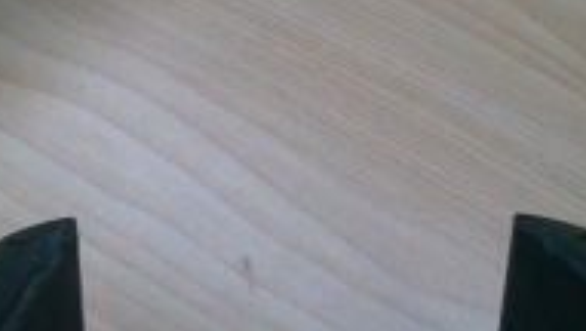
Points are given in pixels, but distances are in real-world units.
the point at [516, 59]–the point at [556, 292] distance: 14.8 centimeters
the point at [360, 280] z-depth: 16.8 centimeters
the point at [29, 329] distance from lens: 7.1 centimeters
